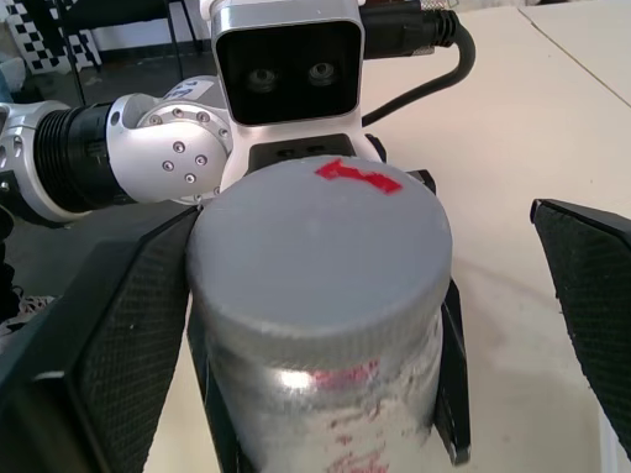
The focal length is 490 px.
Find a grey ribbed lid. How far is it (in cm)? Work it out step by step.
Location: (314, 272)
Endpoints: (188, 263), (450, 263)
Size in pixels = 450 - 188 = 262 px
Real size ≈ 4.6 cm
Depth = focal length · real size / size in pixels = 490 · 4.6 / 262 = 8.6 cm
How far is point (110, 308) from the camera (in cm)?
6.2
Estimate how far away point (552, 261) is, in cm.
9.5
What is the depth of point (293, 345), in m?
0.075
